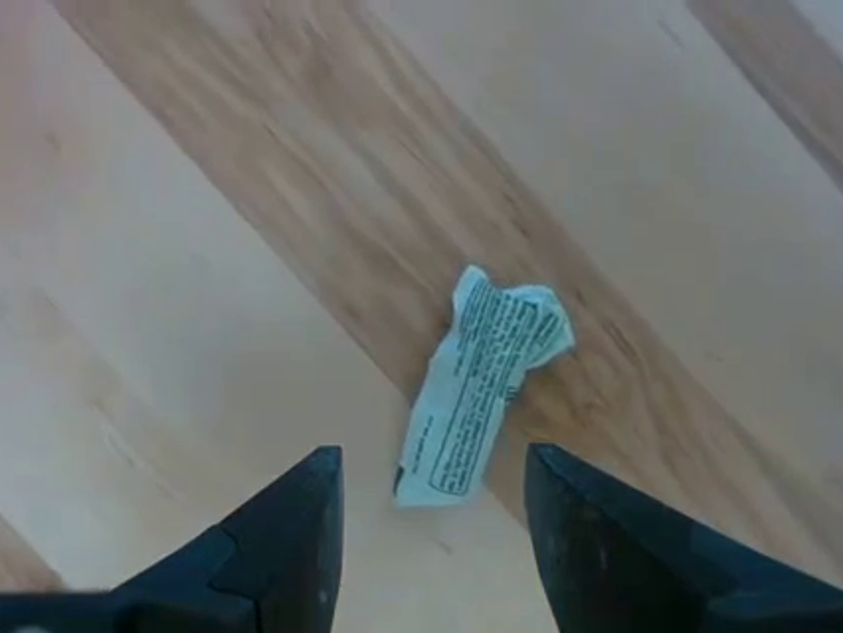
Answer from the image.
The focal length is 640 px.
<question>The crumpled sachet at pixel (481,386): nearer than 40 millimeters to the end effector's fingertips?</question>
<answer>yes</answer>
